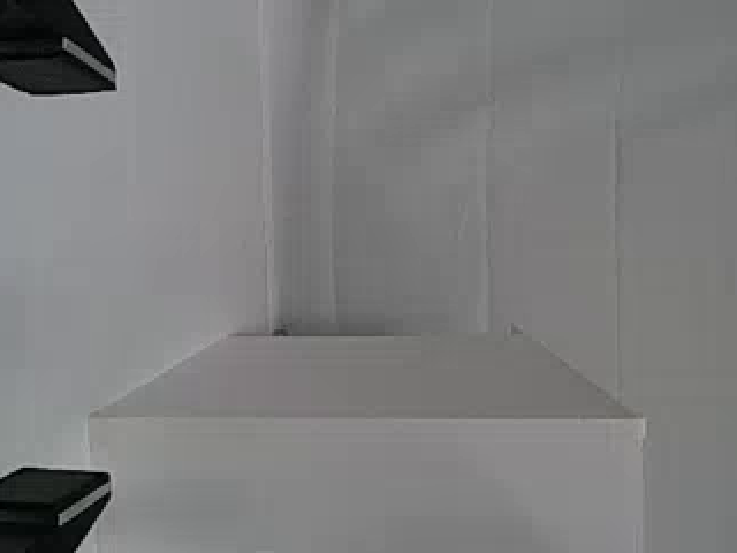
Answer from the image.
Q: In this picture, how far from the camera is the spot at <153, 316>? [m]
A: It's roughly 0.480 m from the lens.
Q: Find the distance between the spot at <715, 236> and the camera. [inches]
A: About 35.9 in.
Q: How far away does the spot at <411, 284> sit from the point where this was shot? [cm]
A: Roughly 94.3 cm.
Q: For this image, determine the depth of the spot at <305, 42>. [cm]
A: 92.8 cm.
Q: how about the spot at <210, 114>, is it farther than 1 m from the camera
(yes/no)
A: No
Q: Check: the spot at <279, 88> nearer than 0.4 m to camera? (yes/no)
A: No
